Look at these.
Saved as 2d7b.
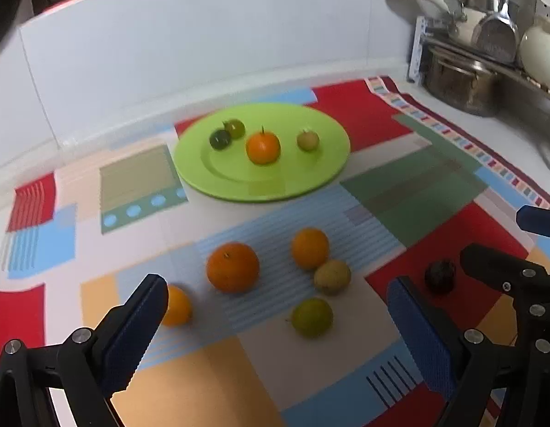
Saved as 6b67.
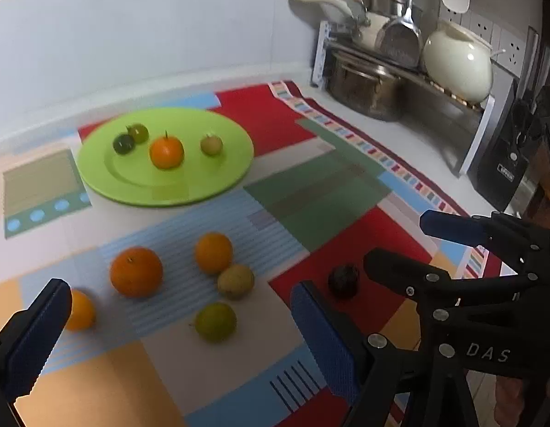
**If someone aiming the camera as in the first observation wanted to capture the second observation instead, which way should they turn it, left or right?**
right

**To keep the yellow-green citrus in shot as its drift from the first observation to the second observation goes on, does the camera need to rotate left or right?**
left

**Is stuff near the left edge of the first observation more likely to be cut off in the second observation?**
yes

